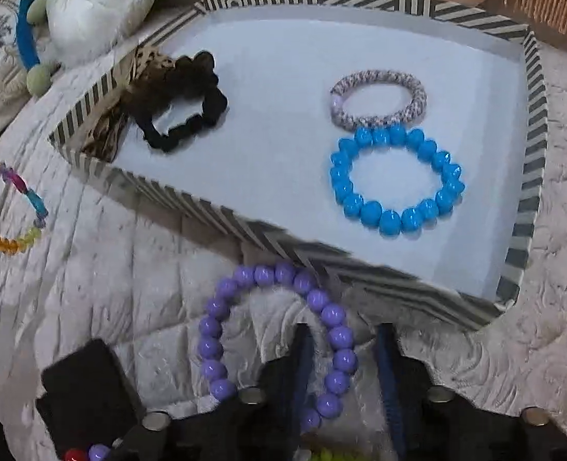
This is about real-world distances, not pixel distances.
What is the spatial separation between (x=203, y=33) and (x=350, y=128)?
24.5 cm

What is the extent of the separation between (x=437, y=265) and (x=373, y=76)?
129 mm

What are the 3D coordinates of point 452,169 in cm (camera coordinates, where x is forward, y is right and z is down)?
(13.0, 7.6, -3.0)

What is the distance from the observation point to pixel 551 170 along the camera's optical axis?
0.415 feet

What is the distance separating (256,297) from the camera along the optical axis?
134mm

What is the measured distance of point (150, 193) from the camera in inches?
5.98

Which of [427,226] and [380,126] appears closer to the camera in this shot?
[427,226]

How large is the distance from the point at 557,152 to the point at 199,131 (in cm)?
22.3

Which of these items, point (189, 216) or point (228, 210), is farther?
point (189, 216)

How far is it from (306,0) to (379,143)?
19.1cm

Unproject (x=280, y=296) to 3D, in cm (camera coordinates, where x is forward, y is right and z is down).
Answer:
(13.2, -0.2, 2.7)

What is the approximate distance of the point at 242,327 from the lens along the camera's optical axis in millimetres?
129

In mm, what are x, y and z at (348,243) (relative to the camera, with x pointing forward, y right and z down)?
(134, 27, 6)

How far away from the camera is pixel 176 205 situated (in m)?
0.14

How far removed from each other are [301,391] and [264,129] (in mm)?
146

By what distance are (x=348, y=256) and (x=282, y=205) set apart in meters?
0.07

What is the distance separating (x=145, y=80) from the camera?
232 mm

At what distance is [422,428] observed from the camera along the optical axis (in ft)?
0.20

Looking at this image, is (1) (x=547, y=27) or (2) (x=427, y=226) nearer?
(2) (x=427, y=226)

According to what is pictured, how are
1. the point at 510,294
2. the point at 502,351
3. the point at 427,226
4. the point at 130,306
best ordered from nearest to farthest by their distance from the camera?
1. the point at 510,294
2. the point at 502,351
3. the point at 427,226
4. the point at 130,306

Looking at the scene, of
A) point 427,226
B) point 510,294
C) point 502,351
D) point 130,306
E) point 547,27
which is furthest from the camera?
point 547,27

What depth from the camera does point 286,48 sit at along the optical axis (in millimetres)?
231

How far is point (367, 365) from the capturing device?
0.11 m
